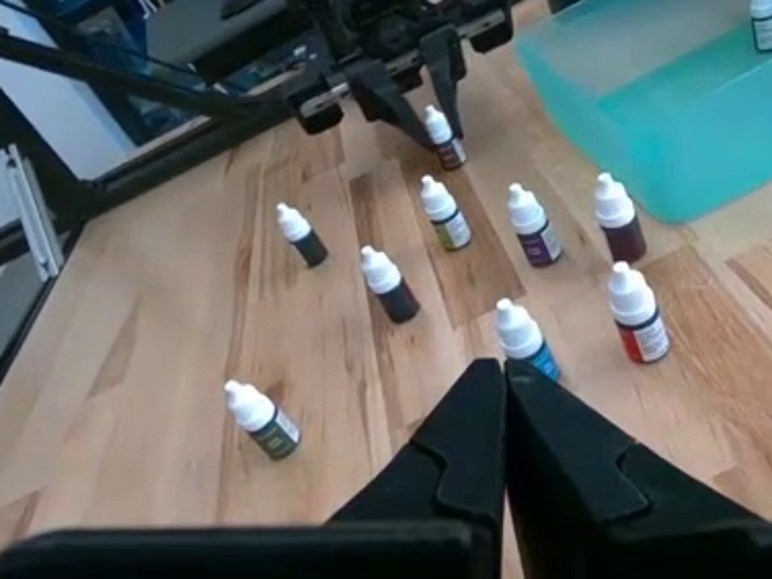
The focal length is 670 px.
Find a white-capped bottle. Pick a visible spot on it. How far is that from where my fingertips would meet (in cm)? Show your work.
Where the fingertips would meet: pixel (508, 384), depth ≈ 10.9 cm
White-capped bottle: pixel (440, 204), depth ≈ 39.5 cm
Ahead = object depth - fingertip depth = 39.5 - 10.9 = 28.6 cm
Right of the fingertips ≈ -1.3 cm
Down from the fingertips ≈ -5.8 cm
Total distance = √(ahead² + right² + down²) = √(28.6² + (-1.3)² + (-5.8)²) = 29.2 cm
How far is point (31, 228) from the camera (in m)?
0.681
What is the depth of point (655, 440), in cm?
25.9
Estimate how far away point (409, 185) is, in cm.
50.1
